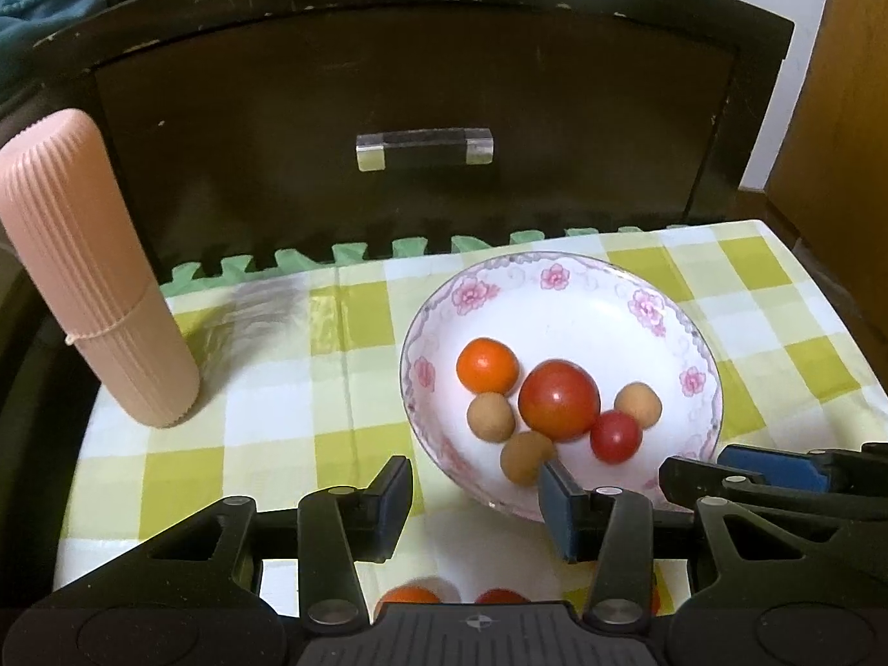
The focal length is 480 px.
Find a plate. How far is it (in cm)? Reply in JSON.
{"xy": [549, 304], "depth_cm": 31.8}
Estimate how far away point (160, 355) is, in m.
0.220
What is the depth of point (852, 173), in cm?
60.6
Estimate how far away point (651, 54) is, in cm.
27.0
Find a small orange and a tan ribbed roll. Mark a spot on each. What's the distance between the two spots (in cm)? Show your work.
Small orange: at (488, 368), depth ≈ 25.9 cm
Tan ribbed roll: at (86, 293), depth ≈ 16.1 cm
Gap in the image plane ≈ 18.3 cm
Depth gap = 25.9 - 16.1 = 9.8 cm
Distance = √(gap in the image plane² + depth gap²) = √(18.3² + 9.8²) = 20.8 cm
